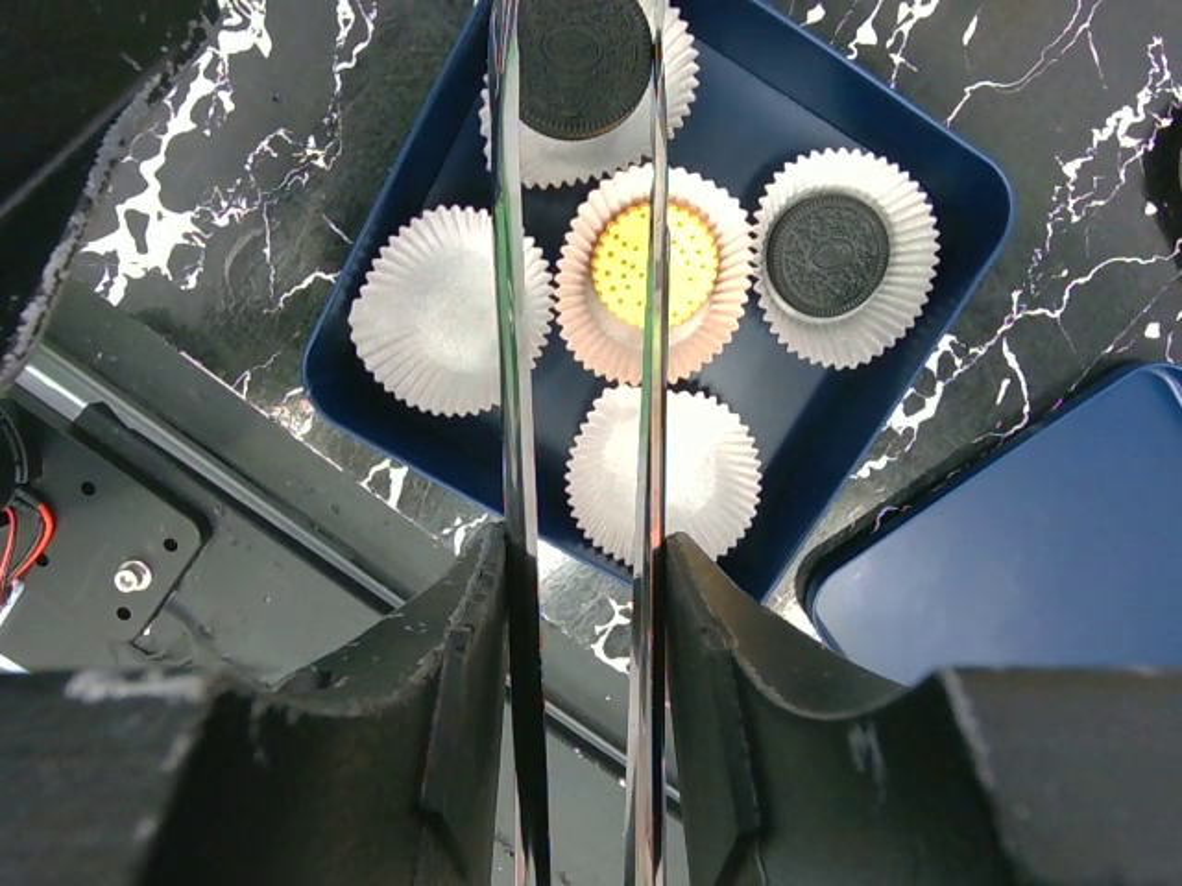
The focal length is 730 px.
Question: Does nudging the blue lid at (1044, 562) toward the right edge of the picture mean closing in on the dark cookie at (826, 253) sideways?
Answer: no

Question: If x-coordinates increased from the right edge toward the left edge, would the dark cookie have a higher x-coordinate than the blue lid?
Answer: yes

